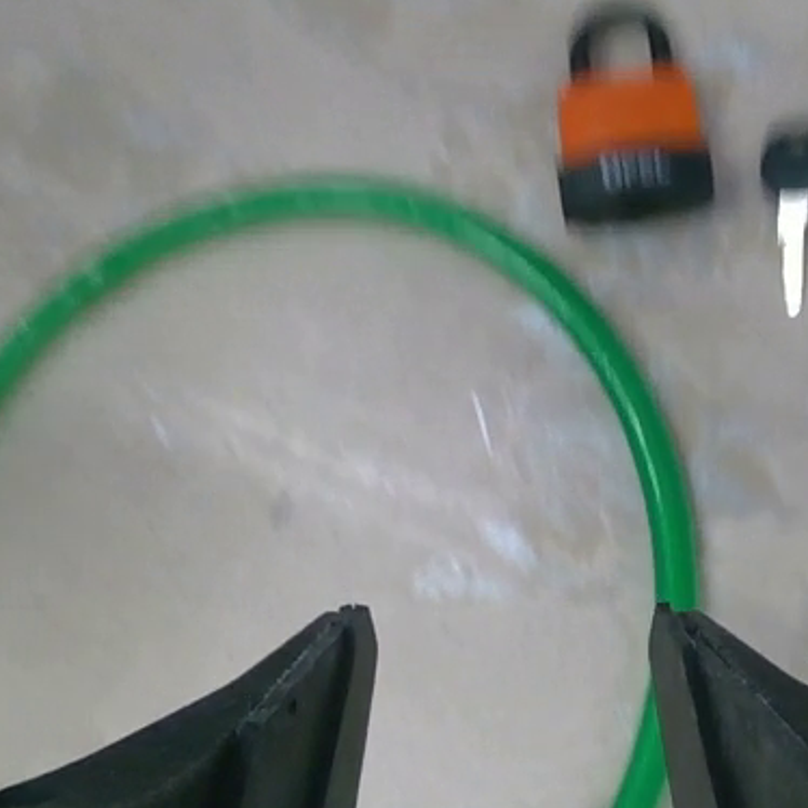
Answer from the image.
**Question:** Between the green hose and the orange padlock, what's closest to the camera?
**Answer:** Pretty sure it's the orange padlock.

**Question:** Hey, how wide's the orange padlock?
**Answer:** Approximately 1.6 inches.

